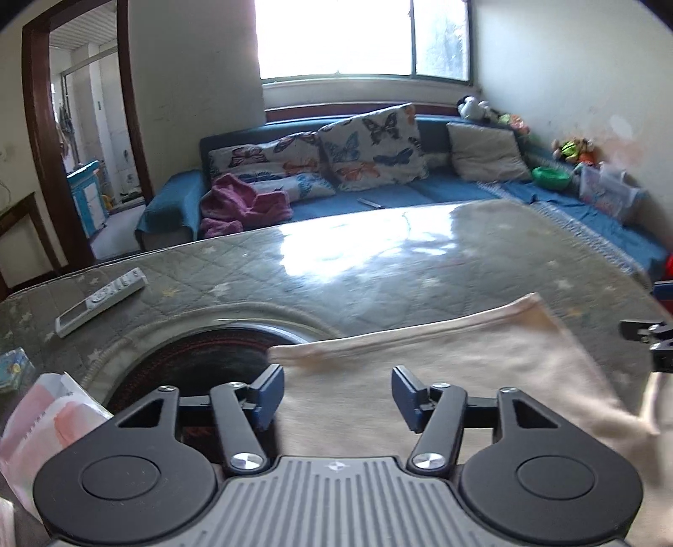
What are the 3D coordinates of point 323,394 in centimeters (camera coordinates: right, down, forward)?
(-1.1, 7.4, 22.6)

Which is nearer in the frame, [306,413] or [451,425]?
[451,425]

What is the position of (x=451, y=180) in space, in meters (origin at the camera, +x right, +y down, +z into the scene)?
(0.666, -0.673, 1.666)

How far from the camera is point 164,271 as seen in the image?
15.25 inches

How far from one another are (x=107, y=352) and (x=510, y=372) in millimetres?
396

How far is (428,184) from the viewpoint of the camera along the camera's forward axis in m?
1.627

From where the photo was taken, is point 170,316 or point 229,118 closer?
point 170,316

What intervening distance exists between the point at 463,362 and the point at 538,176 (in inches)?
71.14

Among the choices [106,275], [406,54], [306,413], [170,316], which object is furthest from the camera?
[406,54]

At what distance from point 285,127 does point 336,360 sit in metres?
1.620

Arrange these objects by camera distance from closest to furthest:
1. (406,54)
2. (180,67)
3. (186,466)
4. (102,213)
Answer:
(186,466), (180,67), (406,54), (102,213)

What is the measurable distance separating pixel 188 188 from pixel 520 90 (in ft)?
7.883

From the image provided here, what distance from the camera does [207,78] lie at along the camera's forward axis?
1.329 metres

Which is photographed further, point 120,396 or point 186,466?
point 120,396

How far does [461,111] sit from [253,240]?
2086mm

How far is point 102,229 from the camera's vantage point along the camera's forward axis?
2.424 m

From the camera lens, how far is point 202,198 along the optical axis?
125.4 cm

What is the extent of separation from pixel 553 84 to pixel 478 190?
116.8 cm

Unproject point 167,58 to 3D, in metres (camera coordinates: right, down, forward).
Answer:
(-0.956, -1.324, 1.165)

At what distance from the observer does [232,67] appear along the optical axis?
1.345m

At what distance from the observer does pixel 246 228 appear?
1195 mm

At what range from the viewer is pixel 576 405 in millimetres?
183

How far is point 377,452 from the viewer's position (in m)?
0.185
